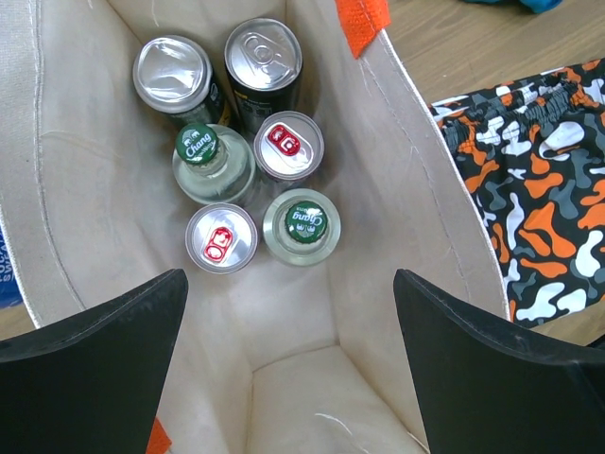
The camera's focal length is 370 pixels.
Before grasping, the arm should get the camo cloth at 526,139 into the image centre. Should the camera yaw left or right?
Right
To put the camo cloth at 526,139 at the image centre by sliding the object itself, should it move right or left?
Left
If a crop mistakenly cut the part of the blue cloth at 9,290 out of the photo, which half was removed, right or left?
Left
